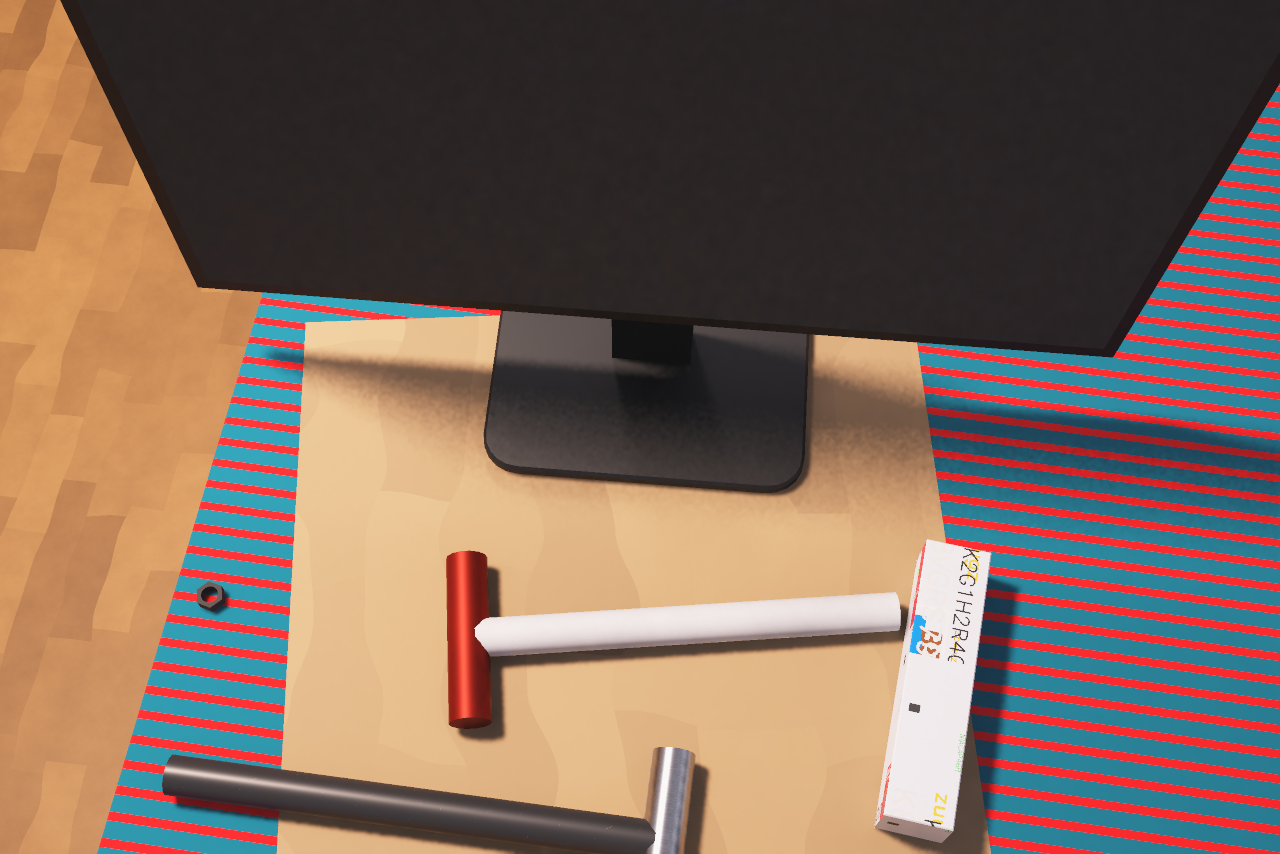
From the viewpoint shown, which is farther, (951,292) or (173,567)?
(173,567)

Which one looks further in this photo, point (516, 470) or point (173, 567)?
point (173, 567)

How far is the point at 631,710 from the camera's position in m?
0.970

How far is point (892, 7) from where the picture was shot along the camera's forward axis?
716mm

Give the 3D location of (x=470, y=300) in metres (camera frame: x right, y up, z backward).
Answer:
(-0.110, 0.082, -0.994)

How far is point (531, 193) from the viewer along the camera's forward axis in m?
0.878

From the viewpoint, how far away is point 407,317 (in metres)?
1.094

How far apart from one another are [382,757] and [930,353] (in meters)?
0.469

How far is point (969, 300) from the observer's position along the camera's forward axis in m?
0.944

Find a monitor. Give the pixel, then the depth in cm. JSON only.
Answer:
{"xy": [689, 185], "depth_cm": 85.9}

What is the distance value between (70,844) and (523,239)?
1.270 metres

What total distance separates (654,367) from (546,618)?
0.662ft

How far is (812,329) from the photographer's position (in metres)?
0.993

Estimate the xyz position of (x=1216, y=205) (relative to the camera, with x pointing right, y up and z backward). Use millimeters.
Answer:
(432, 166, -1144)

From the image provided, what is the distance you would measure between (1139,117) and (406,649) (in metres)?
0.546

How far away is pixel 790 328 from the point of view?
0.994 meters

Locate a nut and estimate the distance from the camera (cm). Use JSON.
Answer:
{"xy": [207, 589], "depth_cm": 99.7}

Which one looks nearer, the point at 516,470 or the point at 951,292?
the point at 951,292

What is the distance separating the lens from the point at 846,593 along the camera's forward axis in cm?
100.6
